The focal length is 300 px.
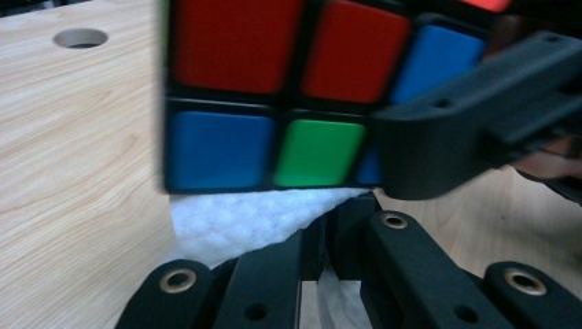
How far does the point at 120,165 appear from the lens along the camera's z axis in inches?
8.03

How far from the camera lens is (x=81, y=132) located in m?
0.220

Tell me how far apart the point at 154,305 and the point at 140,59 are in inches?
11.95

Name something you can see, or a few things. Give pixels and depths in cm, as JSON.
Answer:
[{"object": "cube", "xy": [275, 88], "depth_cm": 4.1}]

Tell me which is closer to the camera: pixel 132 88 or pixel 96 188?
pixel 96 188

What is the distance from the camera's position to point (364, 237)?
0.091m

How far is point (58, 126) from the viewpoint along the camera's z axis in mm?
221

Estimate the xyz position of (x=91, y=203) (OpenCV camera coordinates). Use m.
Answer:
(-0.122, 0.024, 0.180)

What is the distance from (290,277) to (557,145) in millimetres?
103

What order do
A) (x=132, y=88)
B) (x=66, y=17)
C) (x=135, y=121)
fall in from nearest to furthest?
(x=135, y=121) < (x=132, y=88) < (x=66, y=17)

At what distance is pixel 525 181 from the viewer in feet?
0.839

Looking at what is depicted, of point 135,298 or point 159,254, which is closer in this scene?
point 135,298

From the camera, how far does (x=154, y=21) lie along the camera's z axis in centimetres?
36.5

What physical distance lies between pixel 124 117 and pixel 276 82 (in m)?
0.240

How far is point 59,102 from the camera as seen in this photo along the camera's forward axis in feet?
0.784

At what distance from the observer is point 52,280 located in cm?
14.8

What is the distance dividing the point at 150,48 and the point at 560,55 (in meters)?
0.353

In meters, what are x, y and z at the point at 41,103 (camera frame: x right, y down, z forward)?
(-0.198, -0.049, 0.235)
